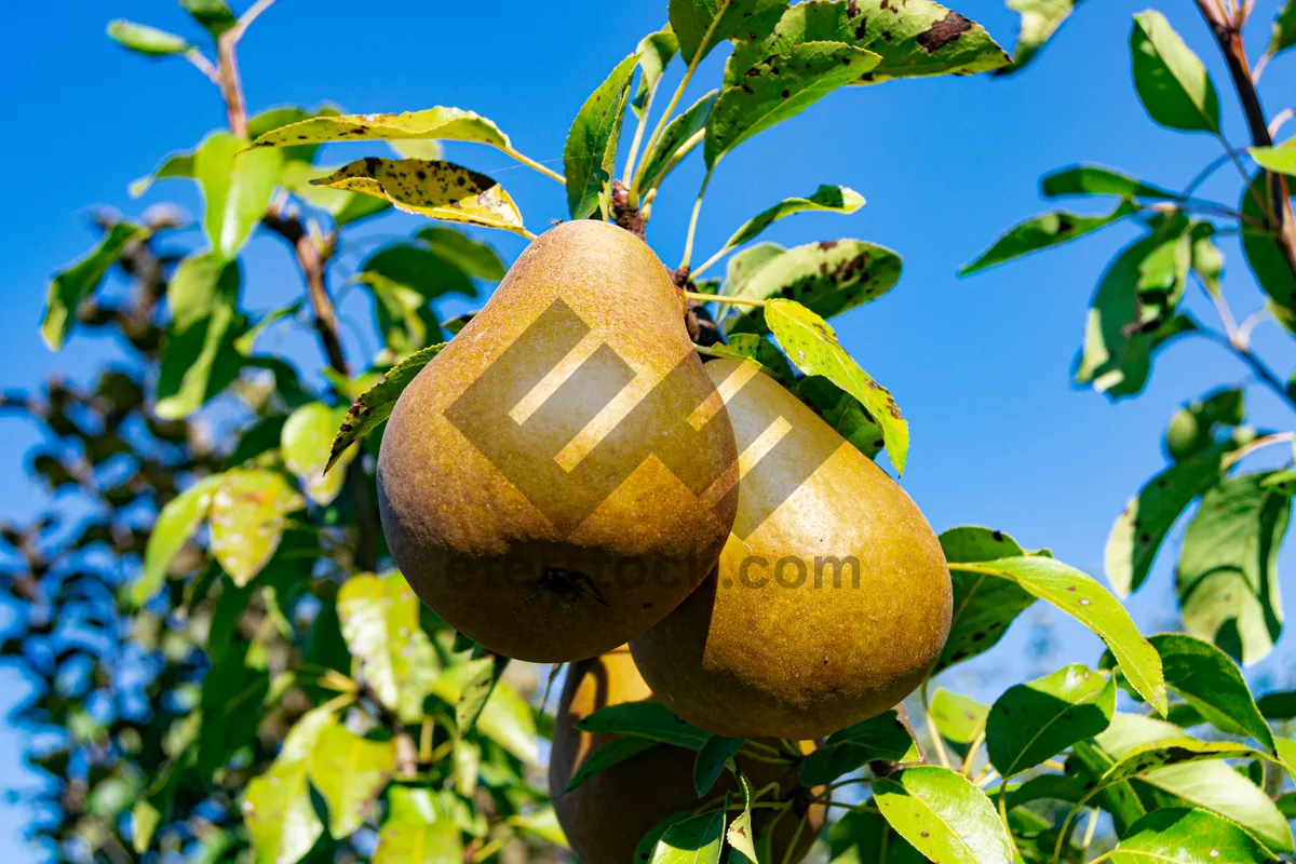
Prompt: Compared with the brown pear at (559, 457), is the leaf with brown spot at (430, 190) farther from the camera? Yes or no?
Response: yes

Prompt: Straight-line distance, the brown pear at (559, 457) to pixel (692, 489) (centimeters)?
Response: 2.8 cm

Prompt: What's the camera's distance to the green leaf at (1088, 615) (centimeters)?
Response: 32.6 cm

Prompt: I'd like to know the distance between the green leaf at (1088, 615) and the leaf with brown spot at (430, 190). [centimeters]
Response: 18.6 cm

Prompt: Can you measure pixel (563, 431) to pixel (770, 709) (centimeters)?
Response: 7.8 cm

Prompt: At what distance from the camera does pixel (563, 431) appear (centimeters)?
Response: 28.1 cm

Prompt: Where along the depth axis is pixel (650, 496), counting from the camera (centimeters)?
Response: 28.1 cm

